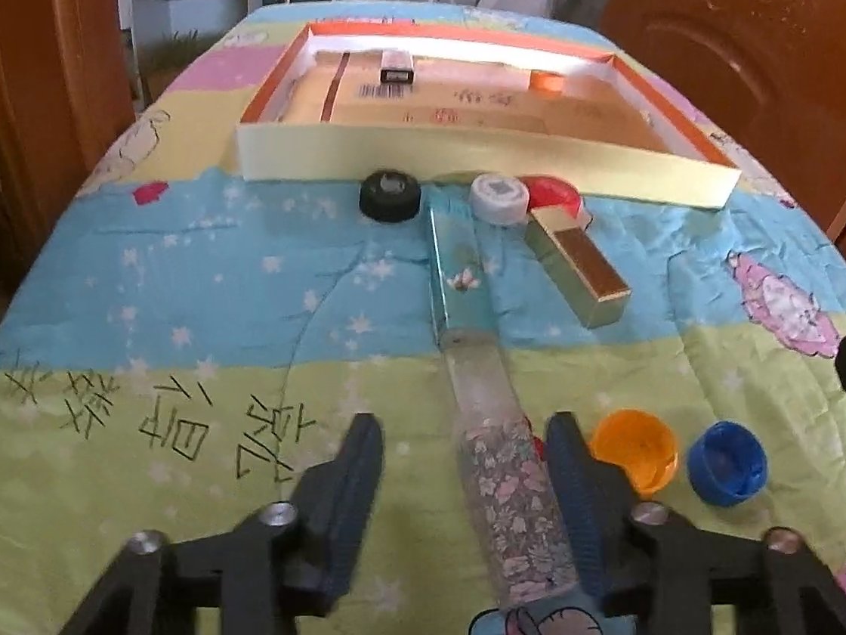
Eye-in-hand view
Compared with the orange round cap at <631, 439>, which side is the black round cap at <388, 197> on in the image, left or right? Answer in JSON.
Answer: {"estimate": "left"}
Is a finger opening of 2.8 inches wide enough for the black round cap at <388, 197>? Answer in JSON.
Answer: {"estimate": true}
